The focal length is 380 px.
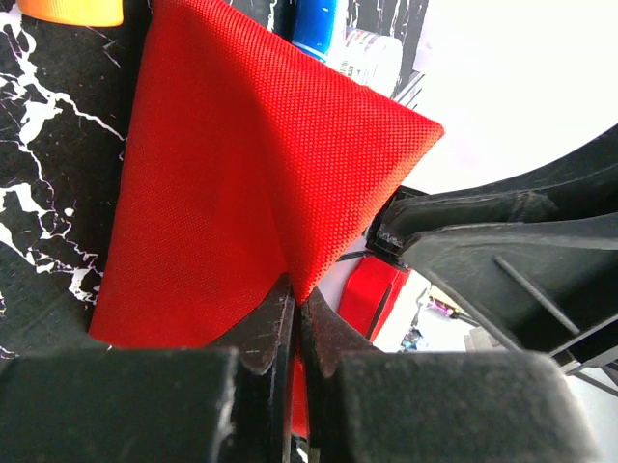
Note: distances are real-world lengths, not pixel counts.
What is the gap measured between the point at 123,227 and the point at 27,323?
2.51 inches

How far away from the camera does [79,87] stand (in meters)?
0.151

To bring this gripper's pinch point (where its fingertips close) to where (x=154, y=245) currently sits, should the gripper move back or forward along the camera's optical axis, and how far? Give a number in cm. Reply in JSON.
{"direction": "forward", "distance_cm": 2.6}

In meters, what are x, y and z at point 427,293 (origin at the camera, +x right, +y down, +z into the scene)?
(0.920, 0.438, 2.778)

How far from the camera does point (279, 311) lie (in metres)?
0.101

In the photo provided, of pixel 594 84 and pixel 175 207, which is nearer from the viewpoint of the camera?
pixel 175 207

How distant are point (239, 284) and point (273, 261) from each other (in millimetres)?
25

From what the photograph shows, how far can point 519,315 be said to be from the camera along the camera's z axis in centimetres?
15.9

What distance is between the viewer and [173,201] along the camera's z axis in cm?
16.6

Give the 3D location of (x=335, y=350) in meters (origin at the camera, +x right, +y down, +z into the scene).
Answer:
(0.007, 0.023, 0.076)

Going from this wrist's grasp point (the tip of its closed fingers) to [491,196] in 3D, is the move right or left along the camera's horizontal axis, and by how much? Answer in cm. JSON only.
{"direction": "right", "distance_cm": 8.1}

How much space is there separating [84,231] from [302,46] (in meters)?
0.176

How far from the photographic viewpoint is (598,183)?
0.159m

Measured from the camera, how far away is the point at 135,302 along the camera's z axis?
0.190 meters

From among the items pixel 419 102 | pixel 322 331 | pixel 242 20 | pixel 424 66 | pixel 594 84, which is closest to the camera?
pixel 322 331

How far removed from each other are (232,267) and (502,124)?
579mm

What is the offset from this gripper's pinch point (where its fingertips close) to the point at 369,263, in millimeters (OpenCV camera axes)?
(147, 45, 672)

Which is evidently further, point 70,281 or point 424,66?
point 424,66

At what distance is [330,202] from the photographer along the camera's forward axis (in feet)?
0.374

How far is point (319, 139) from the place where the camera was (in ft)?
0.389

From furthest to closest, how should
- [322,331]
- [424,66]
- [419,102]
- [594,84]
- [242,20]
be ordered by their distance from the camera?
[419,102]
[424,66]
[594,84]
[242,20]
[322,331]

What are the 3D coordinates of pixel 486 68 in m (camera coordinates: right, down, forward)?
(0.268, -0.240, 0.544)

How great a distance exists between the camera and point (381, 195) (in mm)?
114

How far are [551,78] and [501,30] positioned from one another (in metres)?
0.093

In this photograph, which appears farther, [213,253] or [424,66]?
[424,66]

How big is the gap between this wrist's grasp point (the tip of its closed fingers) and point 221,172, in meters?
0.054

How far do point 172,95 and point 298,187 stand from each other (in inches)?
3.02
